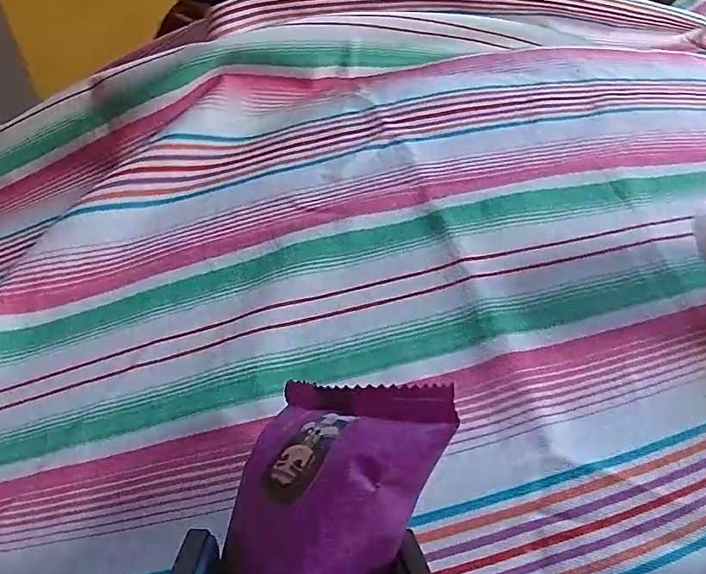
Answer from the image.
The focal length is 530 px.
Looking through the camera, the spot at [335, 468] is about 9.6cm away.
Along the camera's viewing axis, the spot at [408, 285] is 17.0cm out.
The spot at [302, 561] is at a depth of 8.7cm.
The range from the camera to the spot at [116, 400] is 15.2cm.
